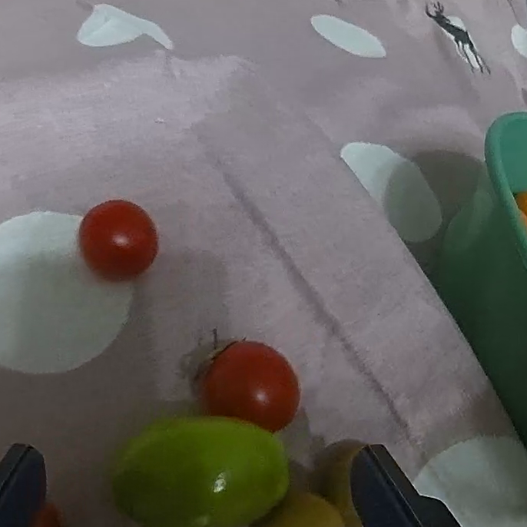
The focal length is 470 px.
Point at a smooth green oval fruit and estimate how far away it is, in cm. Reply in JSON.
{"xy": [187, 475], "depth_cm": 11.8}
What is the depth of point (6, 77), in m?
0.19
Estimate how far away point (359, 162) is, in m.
0.24
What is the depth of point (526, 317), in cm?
12.7
